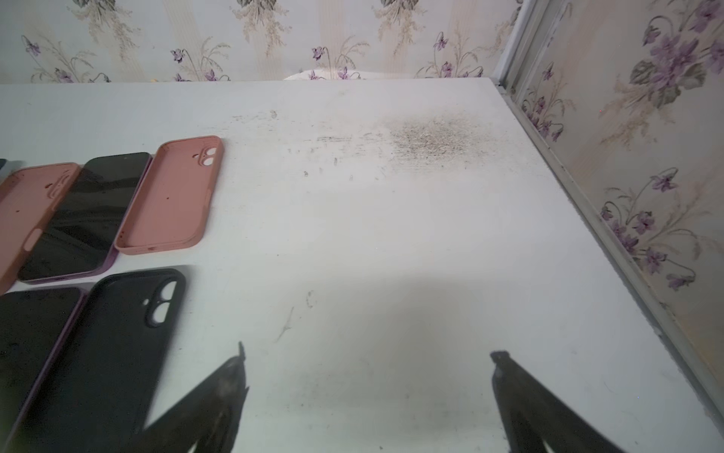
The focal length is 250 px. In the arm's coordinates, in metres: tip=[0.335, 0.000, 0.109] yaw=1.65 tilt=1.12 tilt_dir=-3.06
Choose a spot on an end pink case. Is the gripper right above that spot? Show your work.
End pink case: pixel (172, 196)
Where the gripper would land: (364, 400)
Gap right in the picture: about -0.213 m
Gap up in the picture: about 0.172 m
Picture right, in the arm's axes = (cos(yaw), sin(yaw)) = (cos(1.65), sin(1.65)) = (-0.079, 0.997)
Picture up, in the arm's axes = (-sin(yaw), cos(yaw)) = (-0.997, -0.079)
Move = gap right * picture right + gap up * picture up = -0.213 * (-0.079, 0.997) + 0.172 * (-0.997, -0.079) = (-0.155, -0.226) m
Target = tip + move = (0.335, 0.000) + (-0.155, -0.226) = (0.180, -0.226) m
Length of the move = sqrt((-0.155)^2 + (-0.226)^2) = 0.274 m
Lined up (within 0.02 m)? 0.274 >= 0.02, so no
